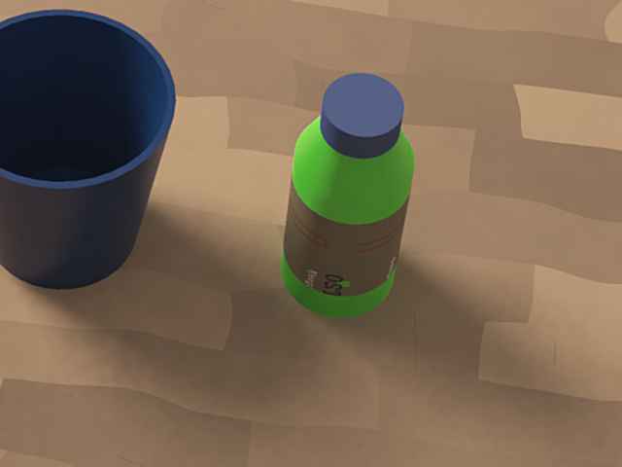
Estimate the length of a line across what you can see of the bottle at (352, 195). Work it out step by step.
Physical span ≈ 4.4 cm
Endpoints: (291, 185), (407, 204)
Apparent span = sqrt((407 - 291)^2 + (204 - 185)^2) = 118 px
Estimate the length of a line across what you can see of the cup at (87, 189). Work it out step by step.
Physical span ≈ 10.8 cm
Endpoints: (87, 12), (87, 285)
Apparent span = 285 - 12 = 273 px
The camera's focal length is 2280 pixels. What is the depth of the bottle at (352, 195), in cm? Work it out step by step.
Distance from the camera = focal length * physical span / apparent span = 2280 * 4.4 / 118 = 85.0 cm
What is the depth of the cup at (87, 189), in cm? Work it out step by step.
Distance from the camera = focal length * physical span / apparent span = 2280 * 10.8 / 273 = 90.2 cm
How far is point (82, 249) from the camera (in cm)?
87.1
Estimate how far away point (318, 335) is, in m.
0.896
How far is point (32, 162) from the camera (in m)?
0.922
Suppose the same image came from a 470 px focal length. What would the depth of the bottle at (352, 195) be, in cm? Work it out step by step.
Distance from the camera = focal length * physical span / apparent span = 470 * 4.4 / 118 = 17.5 cm
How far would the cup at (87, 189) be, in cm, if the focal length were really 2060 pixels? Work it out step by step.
Distance from the camera = focal length * physical span / apparent span = 2060 * 10.8 / 273 = 81.5 cm
